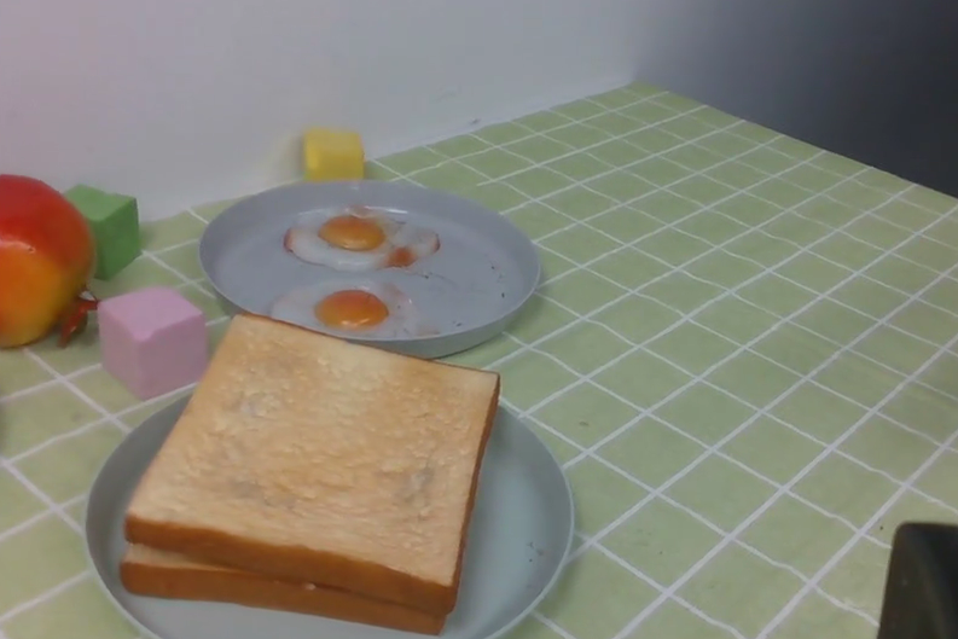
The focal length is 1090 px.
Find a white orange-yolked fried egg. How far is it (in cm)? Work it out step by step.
Pixel: (352, 239)
Edges: (284, 239), (439, 239)
Size in the image = 439 - 284 = 155 px
Real size ≈ 9.8 cm
Depth = focal length · real size / size in the image = 1090 · 9.8 / 155 = 68.9 cm
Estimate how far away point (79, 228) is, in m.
0.530
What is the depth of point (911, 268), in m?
0.800
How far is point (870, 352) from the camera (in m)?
0.677
